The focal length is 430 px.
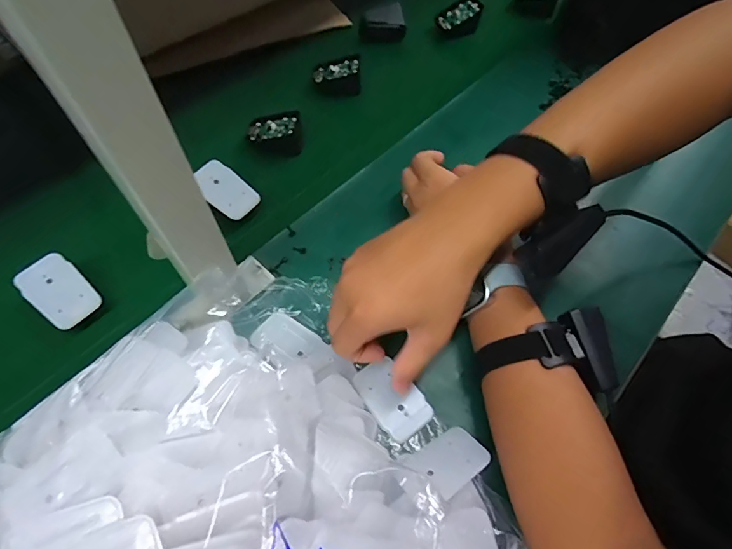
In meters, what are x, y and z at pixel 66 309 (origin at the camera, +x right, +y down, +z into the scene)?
(-0.274, 0.032, 0.391)

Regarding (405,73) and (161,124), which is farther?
(405,73)

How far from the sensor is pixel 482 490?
327mm

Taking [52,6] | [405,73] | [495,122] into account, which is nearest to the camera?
[52,6]

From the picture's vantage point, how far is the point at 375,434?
34.5cm

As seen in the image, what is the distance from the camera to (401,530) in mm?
288

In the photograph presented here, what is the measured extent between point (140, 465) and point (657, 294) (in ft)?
1.644

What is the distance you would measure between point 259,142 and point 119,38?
0.329 meters

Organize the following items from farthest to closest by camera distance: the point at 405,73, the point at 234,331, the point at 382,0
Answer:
the point at 382,0 > the point at 405,73 > the point at 234,331

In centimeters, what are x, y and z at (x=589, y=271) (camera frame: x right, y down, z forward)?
(24.2, -0.3, 46.3)

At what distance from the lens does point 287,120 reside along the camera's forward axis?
0.519 m

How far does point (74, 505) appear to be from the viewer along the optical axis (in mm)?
258

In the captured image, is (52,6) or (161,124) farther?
(161,124)

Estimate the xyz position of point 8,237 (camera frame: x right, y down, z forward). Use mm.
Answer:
(-873, -91, 1047)

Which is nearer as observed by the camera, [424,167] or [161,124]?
[161,124]

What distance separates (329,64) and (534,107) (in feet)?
0.944

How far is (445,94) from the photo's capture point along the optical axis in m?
0.642

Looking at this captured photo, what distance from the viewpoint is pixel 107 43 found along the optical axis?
0.192m

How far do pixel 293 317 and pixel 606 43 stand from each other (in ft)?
2.318

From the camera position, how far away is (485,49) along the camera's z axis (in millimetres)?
683

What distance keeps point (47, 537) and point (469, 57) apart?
0.751 m

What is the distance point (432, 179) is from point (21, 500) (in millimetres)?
384

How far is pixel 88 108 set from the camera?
7.98 inches
